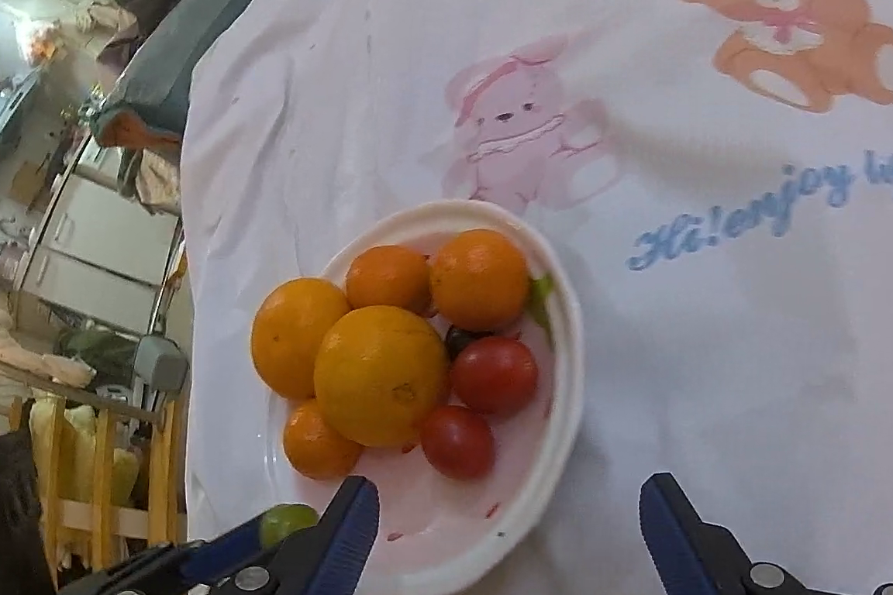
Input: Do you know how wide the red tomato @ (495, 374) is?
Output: 1.5 inches
